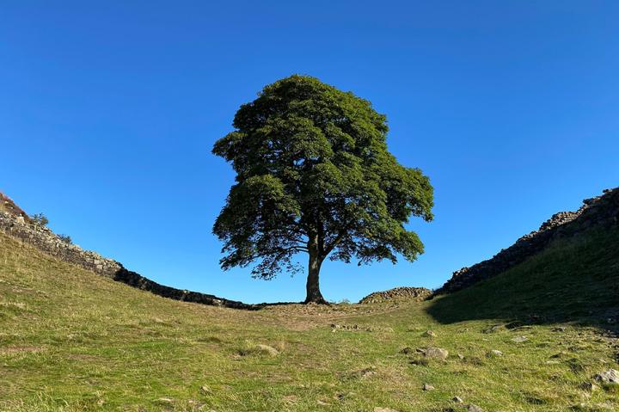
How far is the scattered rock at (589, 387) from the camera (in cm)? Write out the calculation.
Endpoints: (580, 384), (598, 389)
Actual size ~ 38.8 cm
Size in the image = sqrt((598 - 580)**2 + (389 - 384)**2) = 19 px
Focal length ~ 450 px
Depth = focal length * actual size / size in the image = 450 * 38.8 / 19 = 918.9 cm
